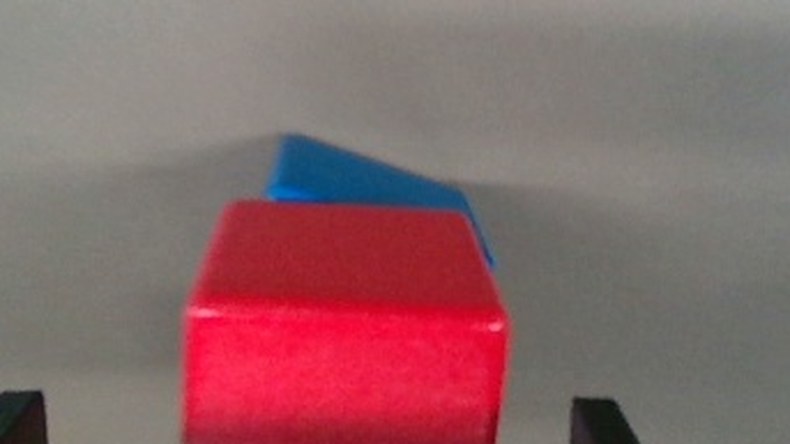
The gripper is lined up with the blue block at (312, 171) once it moves 0.2 in left and 1.4 in up.
Aligning the claw with the red block at (348, 327) in the tool frame takes 0.3 in right and 1.1 in up.
For the fingertips to be even with the blue block at (312, 171), the arm must advance 2.1 in.
